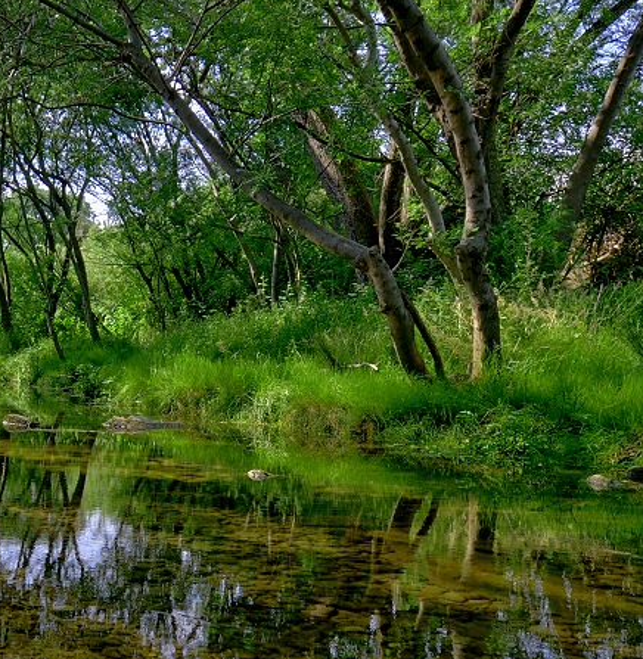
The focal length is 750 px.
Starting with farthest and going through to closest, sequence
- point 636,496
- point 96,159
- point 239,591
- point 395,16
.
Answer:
point 96,159 > point 395,16 > point 636,496 > point 239,591

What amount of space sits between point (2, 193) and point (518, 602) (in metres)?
21.4

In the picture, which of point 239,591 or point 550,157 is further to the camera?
point 550,157

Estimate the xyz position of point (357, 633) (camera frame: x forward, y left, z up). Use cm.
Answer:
(298, -15, -117)

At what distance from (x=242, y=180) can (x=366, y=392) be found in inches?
115

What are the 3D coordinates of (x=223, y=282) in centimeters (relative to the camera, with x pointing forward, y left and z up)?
(2049, 262, 129)

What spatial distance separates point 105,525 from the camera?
4.90m

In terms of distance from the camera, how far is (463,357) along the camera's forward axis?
9.48m

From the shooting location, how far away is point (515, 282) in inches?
408

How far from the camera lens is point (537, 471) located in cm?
699

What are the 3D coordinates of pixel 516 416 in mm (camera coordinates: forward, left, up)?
(7706, -2033, -901)

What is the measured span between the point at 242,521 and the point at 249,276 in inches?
605

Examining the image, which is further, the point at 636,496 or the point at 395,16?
the point at 395,16

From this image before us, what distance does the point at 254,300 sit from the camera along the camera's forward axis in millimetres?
17220

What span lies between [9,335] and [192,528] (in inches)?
824

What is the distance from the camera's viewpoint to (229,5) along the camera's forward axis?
9.09 metres

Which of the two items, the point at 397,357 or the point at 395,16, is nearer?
the point at 395,16

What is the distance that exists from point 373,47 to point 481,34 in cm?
176

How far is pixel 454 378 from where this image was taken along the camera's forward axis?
358 inches

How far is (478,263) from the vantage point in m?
8.17

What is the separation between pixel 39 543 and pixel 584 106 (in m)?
11.3

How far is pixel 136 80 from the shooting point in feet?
40.2

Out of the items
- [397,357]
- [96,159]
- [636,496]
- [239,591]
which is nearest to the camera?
[239,591]
